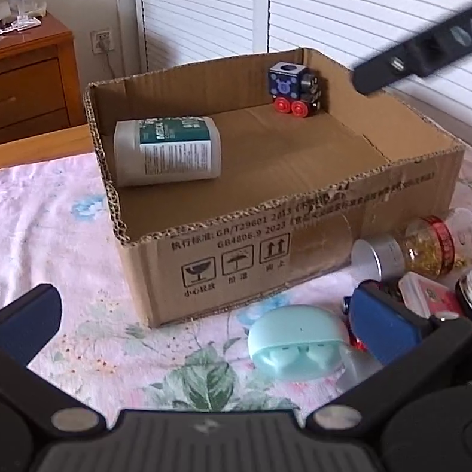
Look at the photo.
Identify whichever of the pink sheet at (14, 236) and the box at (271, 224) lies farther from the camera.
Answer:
pink sheet
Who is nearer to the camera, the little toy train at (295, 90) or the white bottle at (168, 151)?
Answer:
white bottle
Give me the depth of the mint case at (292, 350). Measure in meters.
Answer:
0.239
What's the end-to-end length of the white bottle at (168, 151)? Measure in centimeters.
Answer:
8.1
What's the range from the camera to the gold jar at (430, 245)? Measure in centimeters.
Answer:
26.8
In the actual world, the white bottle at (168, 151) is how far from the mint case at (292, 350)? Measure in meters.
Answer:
0.178
